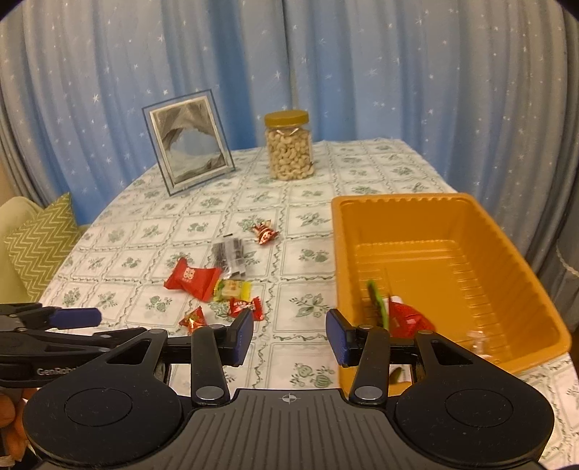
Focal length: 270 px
What is the true 3D distance from pixel x=333, y=299 to pixel x=219, y=183? No need to be exact. Tell me briefly.

Around 0.42m, point to point.

What's the as-the-crow-flies distance from the yellow candy at x=232, y=290 to pixel x=307, y=307? No need to be exact. Tell me briefly. If something is missing from the image, reply NOT_FOUND.

Straight line: 0.09m.

Compute the norm of the vector from pixel x=261, y=373 to the green snack at x=378, y=306. No need to be exact. Answer in a sentence. If something is missing from the image, reply NOT_FOUND.

My estimate is 0.13m.

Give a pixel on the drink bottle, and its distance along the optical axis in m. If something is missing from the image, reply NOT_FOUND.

NOT_FOUND

